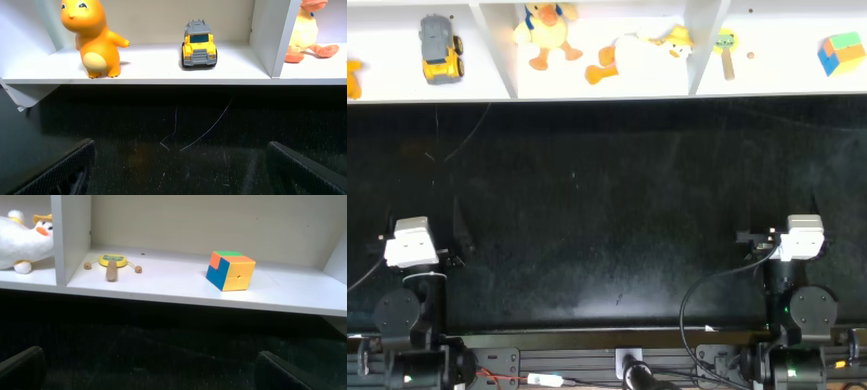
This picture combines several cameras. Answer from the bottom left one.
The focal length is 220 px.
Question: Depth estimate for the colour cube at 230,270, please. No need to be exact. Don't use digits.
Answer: Thirty-five centimetres.

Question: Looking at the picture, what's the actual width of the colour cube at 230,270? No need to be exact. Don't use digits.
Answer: Seven centimetres.

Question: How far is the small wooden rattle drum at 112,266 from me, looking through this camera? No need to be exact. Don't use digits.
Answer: Thirty-eight centimetres.

